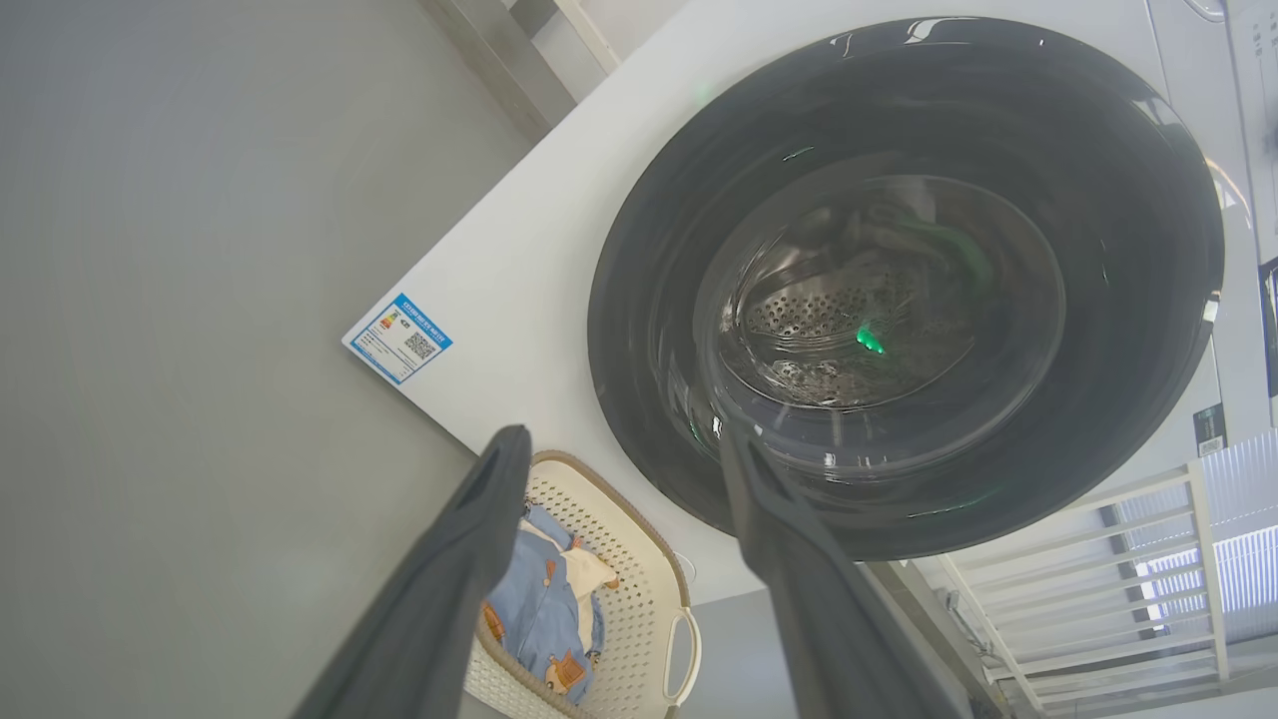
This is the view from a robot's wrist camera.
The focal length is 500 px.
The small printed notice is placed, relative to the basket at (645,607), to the left in this shot.
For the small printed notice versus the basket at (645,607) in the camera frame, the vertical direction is up.
